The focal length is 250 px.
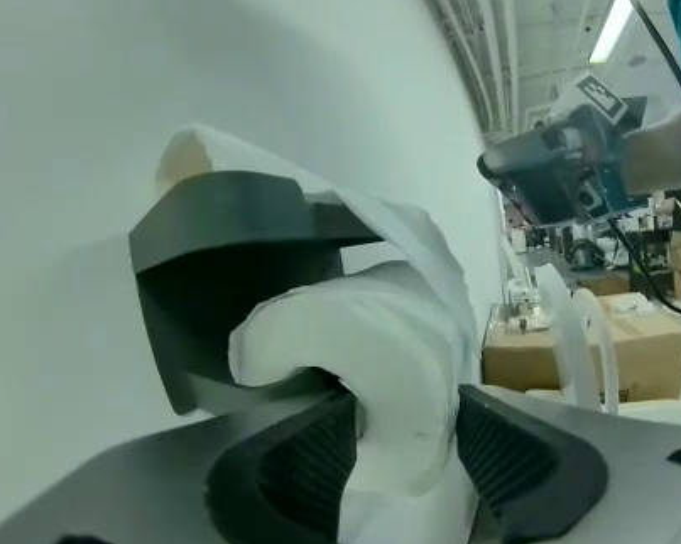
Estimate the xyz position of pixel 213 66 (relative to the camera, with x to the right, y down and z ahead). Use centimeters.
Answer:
(-9.8, -14.2, 15.1)

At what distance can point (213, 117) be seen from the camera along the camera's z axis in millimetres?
154

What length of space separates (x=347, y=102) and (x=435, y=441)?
13.61 inches

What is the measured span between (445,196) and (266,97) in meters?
0.560

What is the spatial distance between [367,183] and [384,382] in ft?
0.885

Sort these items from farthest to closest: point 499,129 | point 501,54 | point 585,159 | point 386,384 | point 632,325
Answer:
1. point 499,129
2. point 501,54
3. point 632,325
4. point 585,159
5. point 386,384

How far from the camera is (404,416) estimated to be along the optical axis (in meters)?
0.080

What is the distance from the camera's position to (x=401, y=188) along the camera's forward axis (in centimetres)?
39.0

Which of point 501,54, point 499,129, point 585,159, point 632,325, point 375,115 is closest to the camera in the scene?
point 585,159

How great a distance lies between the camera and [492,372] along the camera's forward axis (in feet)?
2.660

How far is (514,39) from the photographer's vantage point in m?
1.225

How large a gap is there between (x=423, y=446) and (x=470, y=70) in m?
2.710

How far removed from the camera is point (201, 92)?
0.479ft

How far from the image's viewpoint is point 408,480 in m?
0.084

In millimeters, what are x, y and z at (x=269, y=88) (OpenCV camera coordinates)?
(-67, -152, 192)

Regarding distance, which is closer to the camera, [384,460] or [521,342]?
[384,460]

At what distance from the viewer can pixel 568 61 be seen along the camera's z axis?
59.77 inches

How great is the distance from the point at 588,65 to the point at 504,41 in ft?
4.618

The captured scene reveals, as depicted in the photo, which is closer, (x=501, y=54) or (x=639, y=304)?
(x=639, y=304)

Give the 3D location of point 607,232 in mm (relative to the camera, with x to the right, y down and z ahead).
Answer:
(3919, -603, 2477)

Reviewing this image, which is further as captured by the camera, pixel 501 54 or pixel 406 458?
pixel 501 54

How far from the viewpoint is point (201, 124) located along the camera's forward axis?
0.484ft

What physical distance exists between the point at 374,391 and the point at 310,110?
253mm
